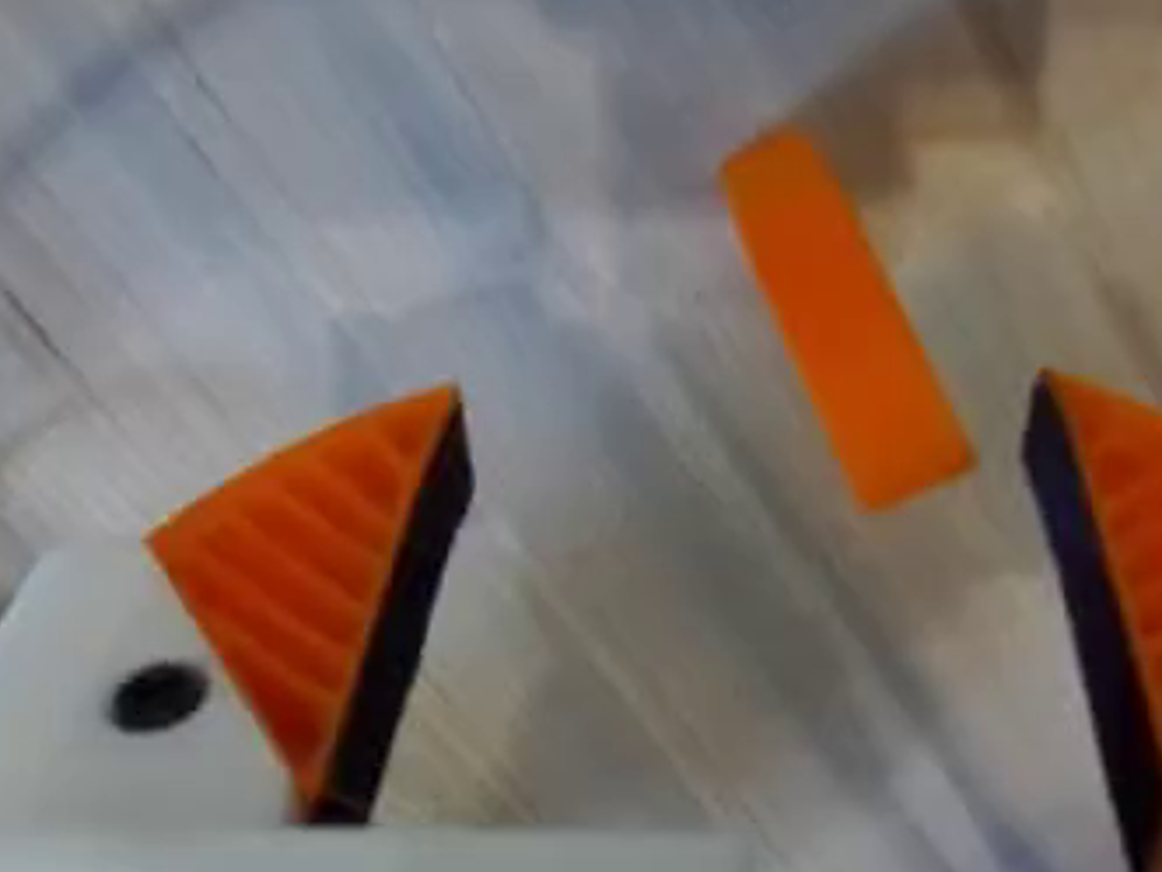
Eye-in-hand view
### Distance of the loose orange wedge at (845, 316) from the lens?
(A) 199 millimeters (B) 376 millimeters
A

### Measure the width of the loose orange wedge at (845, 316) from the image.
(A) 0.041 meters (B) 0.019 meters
B

